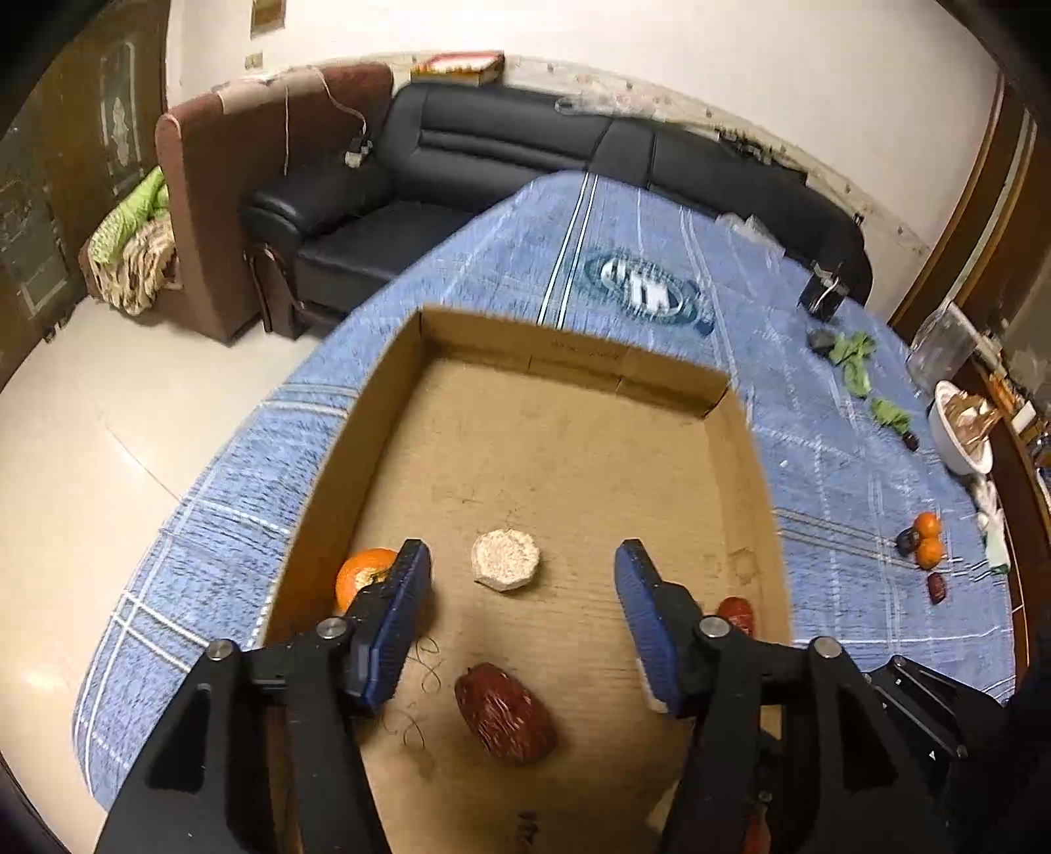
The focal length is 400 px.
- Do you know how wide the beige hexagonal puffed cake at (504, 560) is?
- 2.9cm
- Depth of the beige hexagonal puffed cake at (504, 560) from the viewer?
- 15.8cm
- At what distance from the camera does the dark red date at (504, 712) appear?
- 11.6cm
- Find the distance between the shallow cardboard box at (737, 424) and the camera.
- 22.0cm
